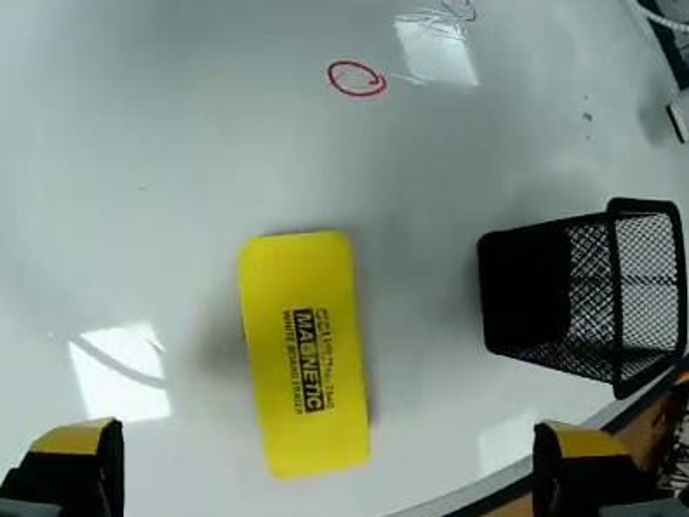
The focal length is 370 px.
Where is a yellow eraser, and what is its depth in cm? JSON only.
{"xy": [294, 277], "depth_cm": 15.3}
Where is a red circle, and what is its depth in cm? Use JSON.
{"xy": [376, 82], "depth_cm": 19.2}
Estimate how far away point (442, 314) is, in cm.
19.4
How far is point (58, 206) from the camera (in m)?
0.154
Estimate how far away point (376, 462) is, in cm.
18.3
